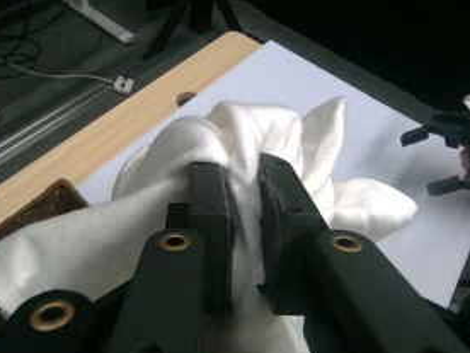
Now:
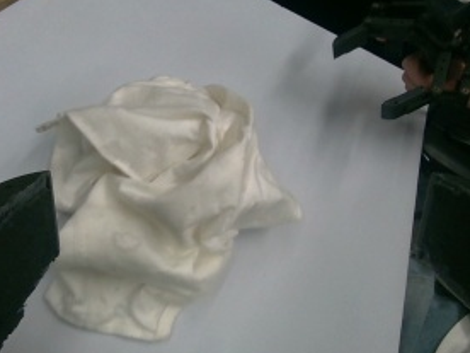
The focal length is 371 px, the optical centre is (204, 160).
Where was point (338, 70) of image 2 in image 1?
[412, 152]
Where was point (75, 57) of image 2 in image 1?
hidden
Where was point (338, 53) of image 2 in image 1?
[405, 144]
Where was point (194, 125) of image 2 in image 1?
hidden
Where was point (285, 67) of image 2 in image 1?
[369, 147]
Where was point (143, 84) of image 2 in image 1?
hidden
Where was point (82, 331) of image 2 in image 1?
hidden
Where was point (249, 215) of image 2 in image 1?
hidden
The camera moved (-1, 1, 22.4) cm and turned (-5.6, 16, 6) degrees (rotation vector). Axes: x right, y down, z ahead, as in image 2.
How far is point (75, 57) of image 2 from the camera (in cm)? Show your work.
Match in image 1: hidden, so can't triangulate
Depth by eye ≈ 40.1 cm
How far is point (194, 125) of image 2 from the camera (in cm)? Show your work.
Match in image 1: hidden, so can't triangulate
Depth by eye ≈ 27.4 cm
